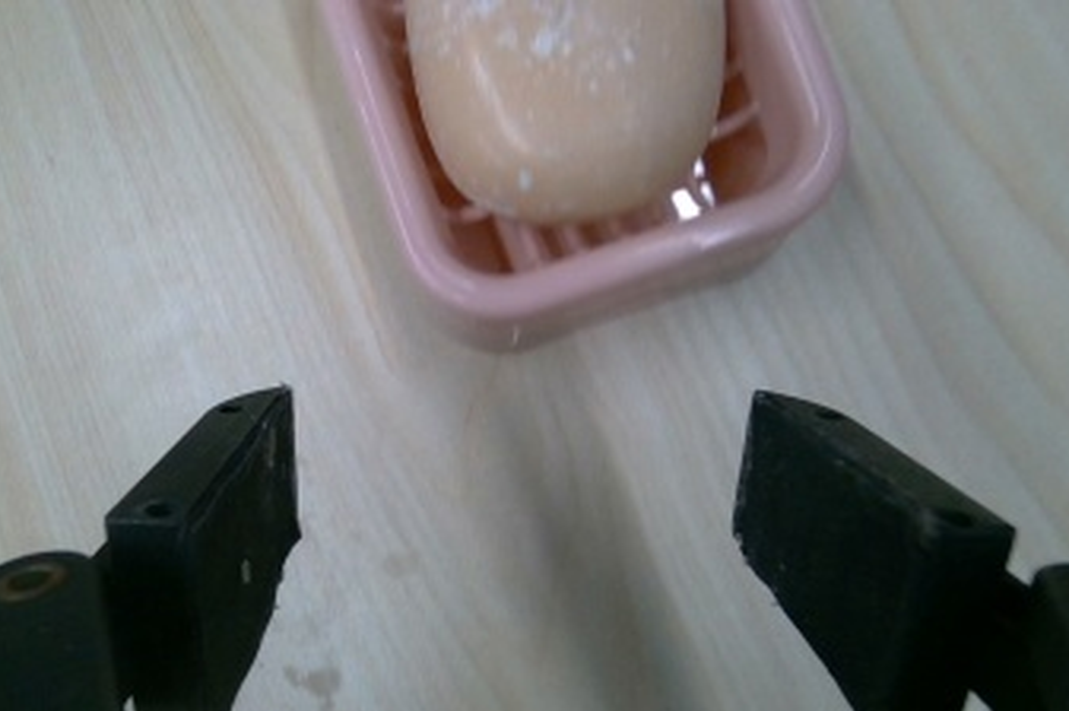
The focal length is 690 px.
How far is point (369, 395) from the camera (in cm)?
16.0
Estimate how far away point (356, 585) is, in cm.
15.7
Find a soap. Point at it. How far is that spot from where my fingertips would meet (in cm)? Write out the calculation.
Where the fingertips would meet: at (503, 420), depth ~ 11.2 cm
Soap: at (569, 87), depth ~ 11.7 cm
Ahead = object depth - fingertip depth = 11.7 - 11.2 = 0.5 cm
Right of the fingertips ~ 1.2 cm
Down from the fingertips ~ -5.6 cm
Total distance = sqrt(ahead**2 + right**2 + down**2) = sqrt(0.5**2 + 1.2**2 + (-5.6)**2) = 5.7 cm
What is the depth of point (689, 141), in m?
0.119
